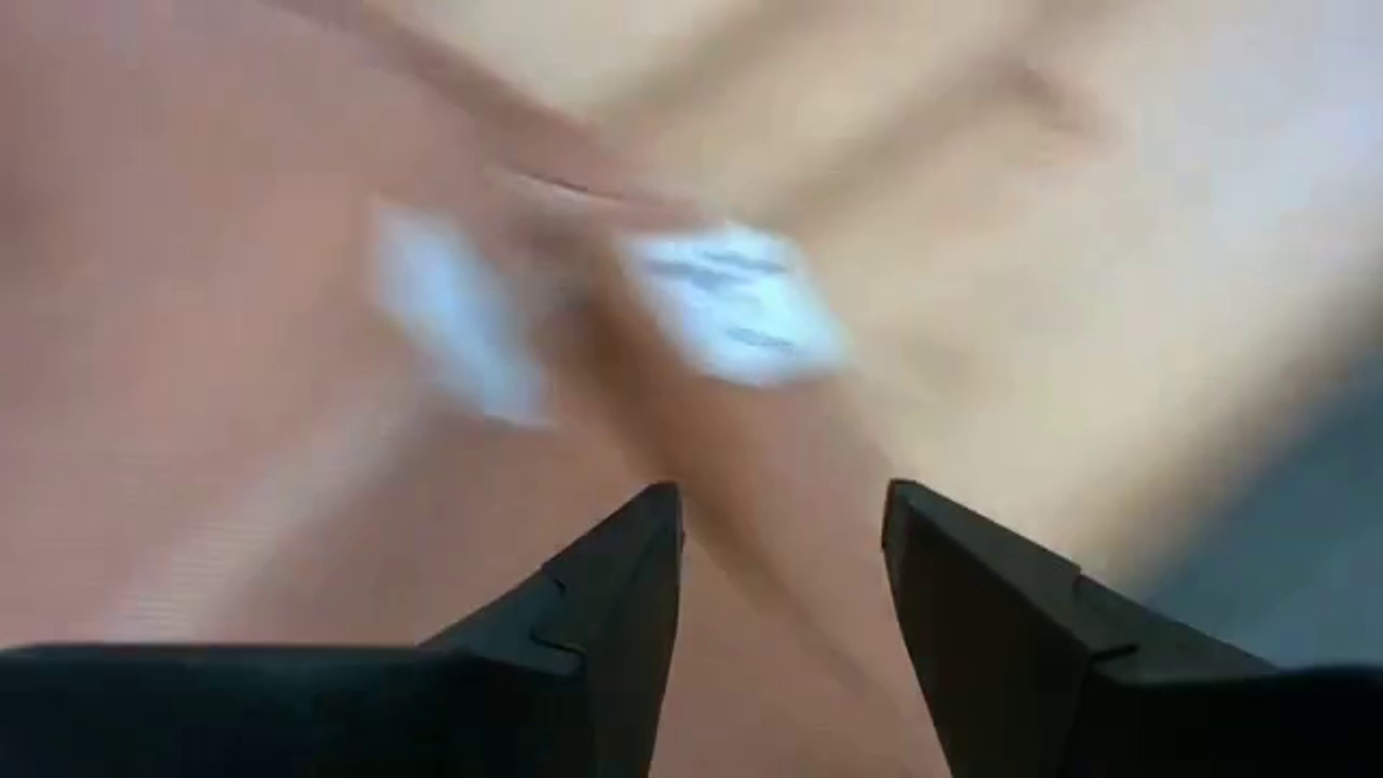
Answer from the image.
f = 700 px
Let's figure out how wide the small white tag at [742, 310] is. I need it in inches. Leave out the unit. 1.5
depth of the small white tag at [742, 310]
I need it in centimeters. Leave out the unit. 18.1
